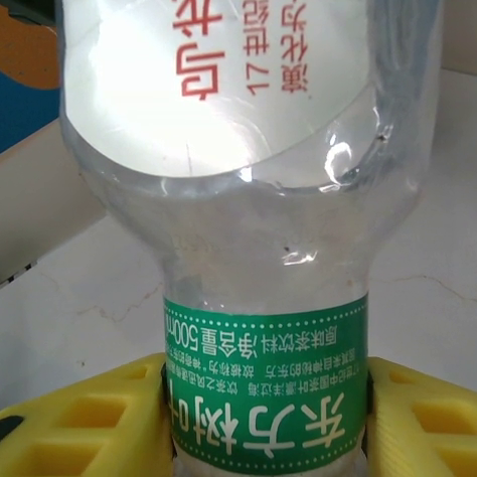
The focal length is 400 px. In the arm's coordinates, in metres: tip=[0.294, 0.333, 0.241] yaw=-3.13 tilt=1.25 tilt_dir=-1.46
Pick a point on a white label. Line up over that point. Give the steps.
White label: pixel (188, 85)
Going straight down, the gripper lands at: (269, 376)
Offset right in the image ≈ 0.007 m (as if seen from straight overhead; perspective puts the point's pixel left of the landing spot)
Offset up in the image ≈ 0.017 m
Image right, in the arm's axes = (cos(yaw), sin(yaw)) = (cos(-3.13), sin(-3.13)) = (-1.000, -0.012)
Image up, in the arm's axes = (-sin(yaw), cos(yaw)) = (0.012, -1.000)
Move = offset right · image right + offset up · image up = 0.007 · (-1.000, -0.012) + 0.017 · (0.012, -1.000) = (-0.007, -0.017) m
New position = tip + move = (0.294, 0.333) + (-0.007, -0.017) = (0.287, 0.316) m
Distance to move = √((-0.007)² + (-0.017)²) = 0.018 m
Lined up before moving (within 0.02 m)? 0.018 < 0.02, so yes
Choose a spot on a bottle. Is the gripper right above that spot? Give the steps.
Bottle: pixel (251, 132)
Going straight down, the gripper lands at: (269, 376)
Offset right in the image ≈ 0.015 m (as if seen from straight overhead; perspective puts the point's pixel left of the landing spot)
Offset up in the image ≈ 0.011 m
Image right, in the arm's axes = (cos(yaw), sin(yaw)) = (cos(-3.13), sin(-3.13)) = (-1.000, -0.012)
Image up, in the arm's axes = (-sin(yaw), cos(yaw)) = (0.012, -1.000)
Move = offset right · image right + offset up · image up = 0.015 · (-1.000, -0.012) + 0.011 · (0.012, -1.000) = (-0.015, -0.011) m
New position = tip + move = (0.294, 0.333) + (-0.015, -0.011) = (0.279, 0.322) m
Distance to move = √((-0.015)² + (-0.011)²) = 0.019 m
Lined up (within 0.02 m)? 0.019 < 0.02, so yes
